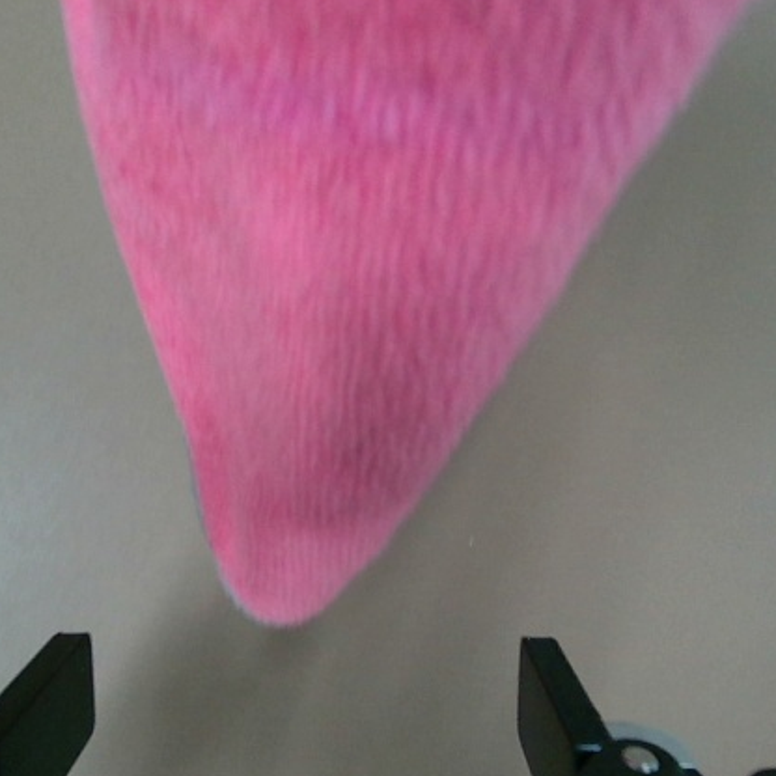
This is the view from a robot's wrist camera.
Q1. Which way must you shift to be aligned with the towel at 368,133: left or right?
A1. Right

